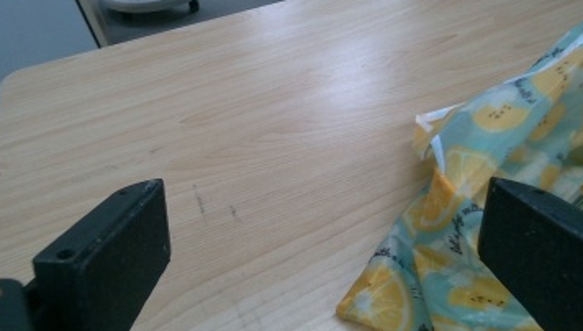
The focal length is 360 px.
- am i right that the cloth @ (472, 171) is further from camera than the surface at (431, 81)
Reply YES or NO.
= NO.
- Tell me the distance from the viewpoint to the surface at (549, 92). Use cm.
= 22.2
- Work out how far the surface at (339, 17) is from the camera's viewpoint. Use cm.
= 46.0
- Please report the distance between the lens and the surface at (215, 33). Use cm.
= 44.2
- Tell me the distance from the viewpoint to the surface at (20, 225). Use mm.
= 259
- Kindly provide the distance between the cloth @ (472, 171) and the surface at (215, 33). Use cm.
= 35.3
